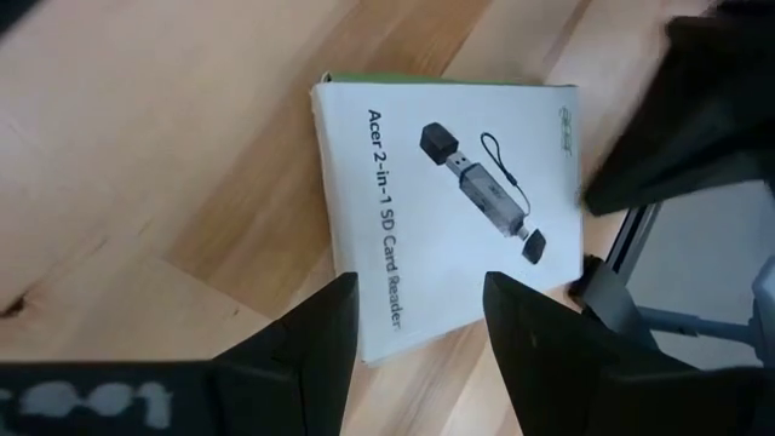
In the photo, the card near 460,206 is found to the right of the gripper.
In the pointing direction, the distance still to close between the jaws and the card near 460,206 is 29 mm.
The up/down move of the end effector in its own frame that lines it up with the card near 460,206 is 15 mm up.
